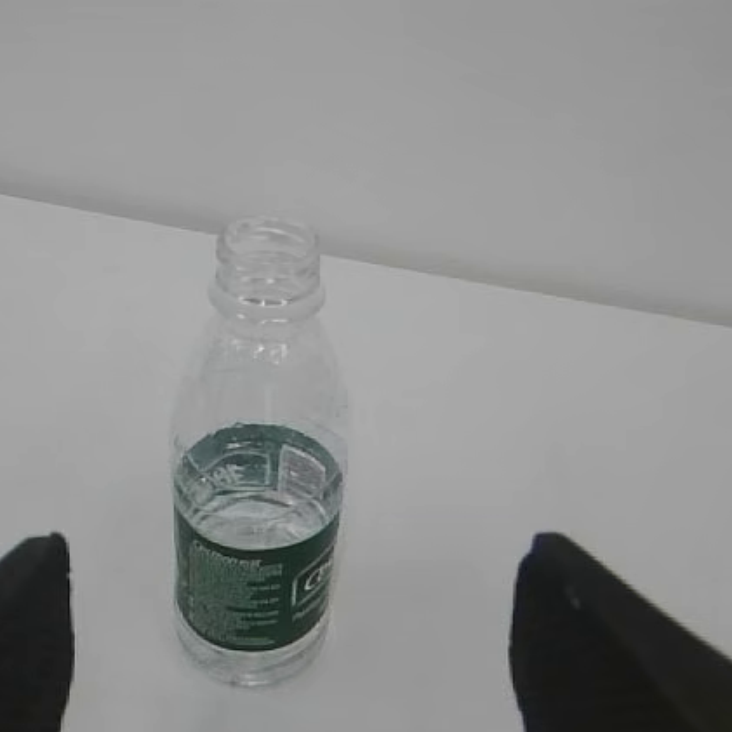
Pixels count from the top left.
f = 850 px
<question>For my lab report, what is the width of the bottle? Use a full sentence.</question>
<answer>From the image, the width of the bottle is estimated at 57 mm.</answer>
